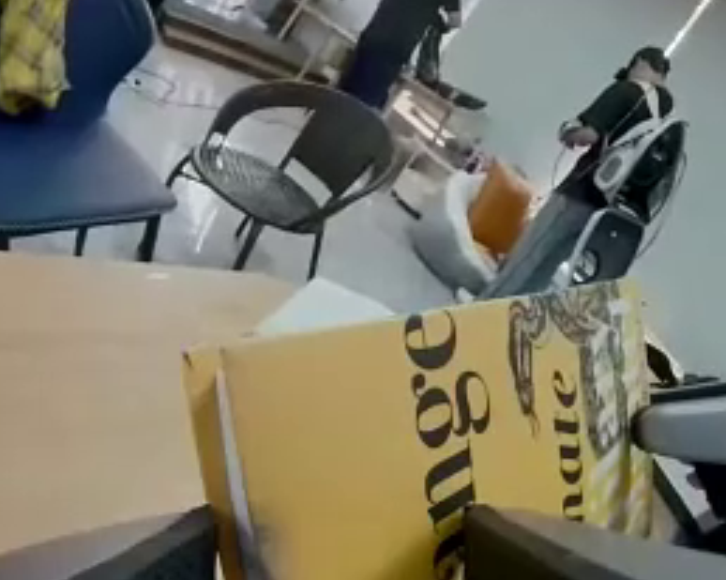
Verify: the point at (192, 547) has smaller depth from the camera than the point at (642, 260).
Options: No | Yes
Yes
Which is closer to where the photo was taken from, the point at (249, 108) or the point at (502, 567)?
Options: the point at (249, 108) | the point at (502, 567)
the point at (502, 567)
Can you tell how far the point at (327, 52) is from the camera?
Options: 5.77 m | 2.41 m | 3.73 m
3.73 m
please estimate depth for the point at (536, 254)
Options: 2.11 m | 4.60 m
2.11 m
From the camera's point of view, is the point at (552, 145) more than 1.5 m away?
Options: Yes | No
Yes
